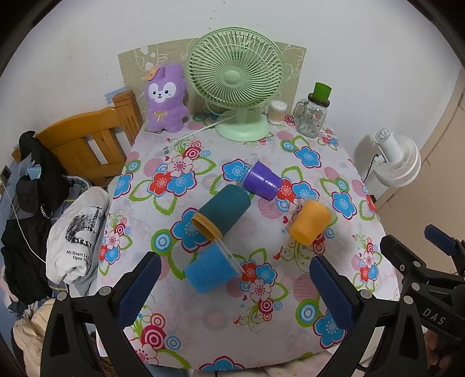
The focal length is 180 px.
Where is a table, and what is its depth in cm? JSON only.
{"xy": [363, 232], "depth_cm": 35.8}
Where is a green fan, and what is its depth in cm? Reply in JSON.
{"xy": [237, 84], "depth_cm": 31.6}
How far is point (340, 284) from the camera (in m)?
0.072
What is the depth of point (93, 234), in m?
0.434
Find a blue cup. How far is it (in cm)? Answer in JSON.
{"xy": [211, 271], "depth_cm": 25.4}
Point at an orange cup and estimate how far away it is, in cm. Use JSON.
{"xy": [309, 222], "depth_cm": 31.0}
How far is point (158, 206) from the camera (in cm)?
37.7
